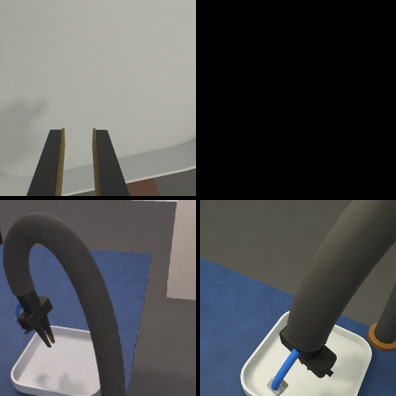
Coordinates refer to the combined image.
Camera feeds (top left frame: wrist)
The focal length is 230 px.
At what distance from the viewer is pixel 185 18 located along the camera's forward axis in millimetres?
163

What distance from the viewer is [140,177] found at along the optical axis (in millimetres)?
261

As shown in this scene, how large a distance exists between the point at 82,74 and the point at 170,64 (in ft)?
0.237

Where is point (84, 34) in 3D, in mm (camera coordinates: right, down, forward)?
(-9, -44, 156)

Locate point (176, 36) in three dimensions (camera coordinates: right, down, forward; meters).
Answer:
(0.058, -0.045, 0.172)

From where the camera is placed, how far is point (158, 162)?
271 mm

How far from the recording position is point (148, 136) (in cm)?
25.9

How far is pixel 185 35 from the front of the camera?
173mm

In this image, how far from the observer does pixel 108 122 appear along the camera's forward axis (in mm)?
229

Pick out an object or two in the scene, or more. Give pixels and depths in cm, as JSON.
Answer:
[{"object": "tray", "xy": [77, 83], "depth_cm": 18.7}]

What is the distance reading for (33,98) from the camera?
18.9cm

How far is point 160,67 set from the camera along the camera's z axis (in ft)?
0.624

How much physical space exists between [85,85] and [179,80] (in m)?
0.083

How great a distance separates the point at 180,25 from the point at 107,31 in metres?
0.052
